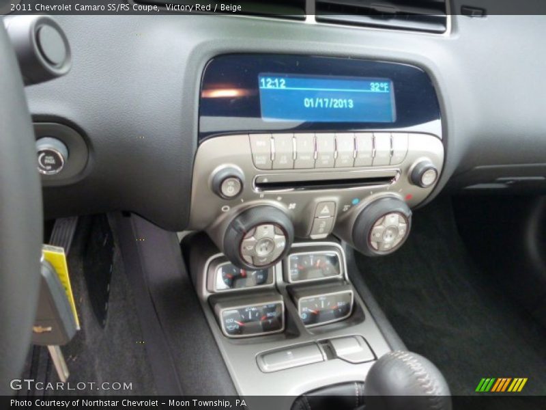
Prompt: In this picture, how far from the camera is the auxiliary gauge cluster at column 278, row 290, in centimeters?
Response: 87.7 cm

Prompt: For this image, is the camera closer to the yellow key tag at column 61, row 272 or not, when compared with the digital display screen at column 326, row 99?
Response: Yes

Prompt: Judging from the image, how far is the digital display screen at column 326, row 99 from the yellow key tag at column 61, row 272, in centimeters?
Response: 28.1 cm

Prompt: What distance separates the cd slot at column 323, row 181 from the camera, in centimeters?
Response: 79.2 cm

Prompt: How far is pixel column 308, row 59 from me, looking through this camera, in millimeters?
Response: 773 mm

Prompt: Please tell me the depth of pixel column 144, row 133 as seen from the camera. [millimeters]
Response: 738 mm

